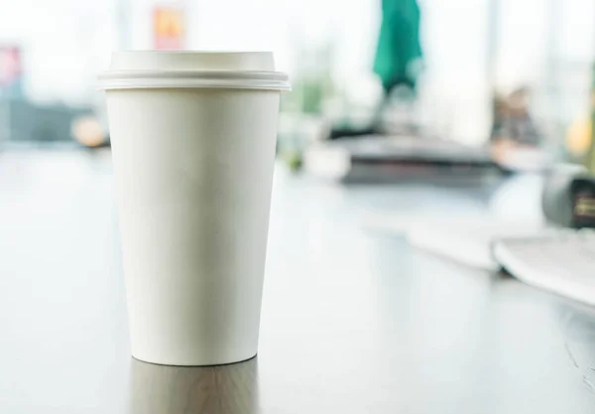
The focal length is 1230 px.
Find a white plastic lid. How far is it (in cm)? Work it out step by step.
Position in the image: (193, 69)
Endpoints: (102, 73), (287, 75)
Span in pixels = √((287 − 102)² + (75 − 73)²) = 185 px
True span ≈ 8.8 cm
Distance = focal length × true span / span in pixels = 1230 × 8.8 / 185 = 58.5 cm
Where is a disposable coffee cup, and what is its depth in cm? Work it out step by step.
Position in the image: (194, 198)
Endpoints: (191, 52), (194, 364)
Span in pixels = √((194 − 191)² + (364 − 52)²) = 312 px
True span ≈ 15.4 cm
Distance = focal length × true span / span in pixels = 1230 × 15.4 / 312 = 60.7 cm
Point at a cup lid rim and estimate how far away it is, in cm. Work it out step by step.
Position in the image: (192, 79)
Endpoints: (97, 77), (288, 79)
Span in pixels = √((288 − 97)² + (79 − 77)²) = 191 px
True span ≈ 9.1 cm
Distance = focal length × true span / span in pixels = 1230 × 9.1 / 191 = 58.6 cm
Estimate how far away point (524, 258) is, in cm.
88.4
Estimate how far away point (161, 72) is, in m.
0.582
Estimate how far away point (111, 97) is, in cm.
60.7
